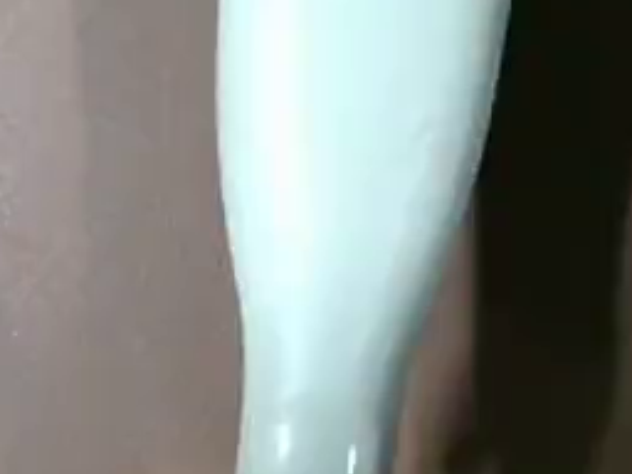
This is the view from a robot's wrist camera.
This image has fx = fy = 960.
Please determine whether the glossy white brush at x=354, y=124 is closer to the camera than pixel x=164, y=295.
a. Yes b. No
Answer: a
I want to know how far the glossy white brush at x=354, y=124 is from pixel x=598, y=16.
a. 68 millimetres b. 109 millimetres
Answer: a
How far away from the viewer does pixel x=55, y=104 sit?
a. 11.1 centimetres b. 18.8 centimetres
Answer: b
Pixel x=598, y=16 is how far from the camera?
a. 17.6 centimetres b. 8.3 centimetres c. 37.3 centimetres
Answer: a
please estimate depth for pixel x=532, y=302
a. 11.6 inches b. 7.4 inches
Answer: b
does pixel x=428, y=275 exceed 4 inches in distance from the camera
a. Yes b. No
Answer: a
